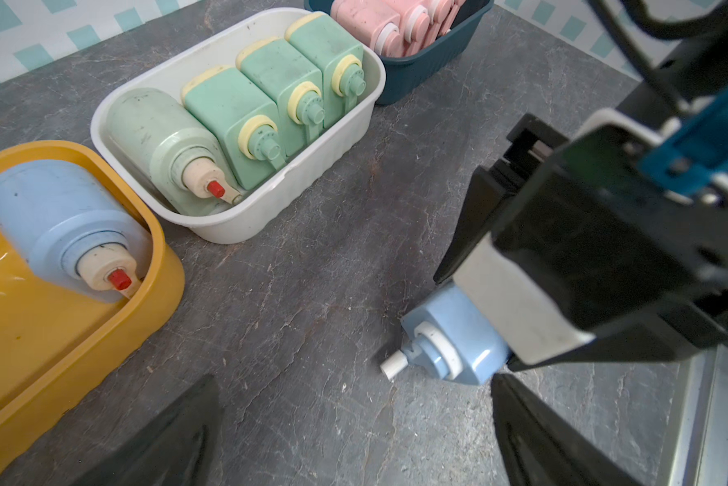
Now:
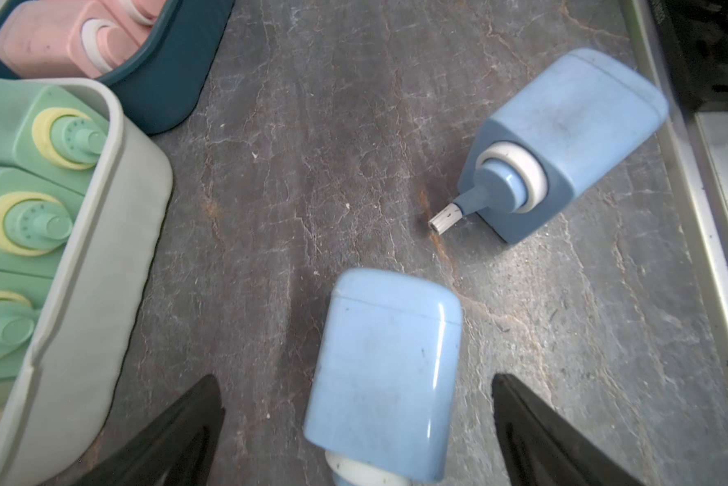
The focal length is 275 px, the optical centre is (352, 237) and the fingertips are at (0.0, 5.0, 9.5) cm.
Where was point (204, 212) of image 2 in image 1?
[368, 166]
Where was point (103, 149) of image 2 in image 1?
[363, 99]
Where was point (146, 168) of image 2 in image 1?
[364, 121]
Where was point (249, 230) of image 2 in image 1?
[391, 196]
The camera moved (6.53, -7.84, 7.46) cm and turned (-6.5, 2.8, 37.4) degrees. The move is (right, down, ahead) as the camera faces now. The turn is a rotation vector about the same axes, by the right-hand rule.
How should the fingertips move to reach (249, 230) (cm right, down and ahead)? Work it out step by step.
Match in image 1: (391, 196)
Lens distortion: small
Without the rotation = (391, 196) rotated by (6.5, -2.8, -37.4) degrees = (336, 154)
Parallax in x = 336 - 249 = 87 px
Pixels from centre = 336 - 352 = -16 px
Depth = (focal length × move right - pixels from centre × move ahead) / parallax = (275 × 6.53 - (-16) × 7.46) / 87 = (1795.75 - (-119.36)) / 87 = 1915.11 / 87 = 22.0 cm
Right of the camera = (x - centre x) × depth / focal length = (249 - 352) × 22.0 / 275 = -8.2 cm
Down from the camera = (y - centre y) × depth / focal length = (230 - 237) × 22.0 / 275 = -0.6 cm
From the fingertips = (right, down, depth) - fingertips = (-8.2, -0.6, 22.0) - (0.0, 5.0, 9.5) = (-8.2, -5.6, 12.5) cm
Would the fingertips close on that exact spot? no
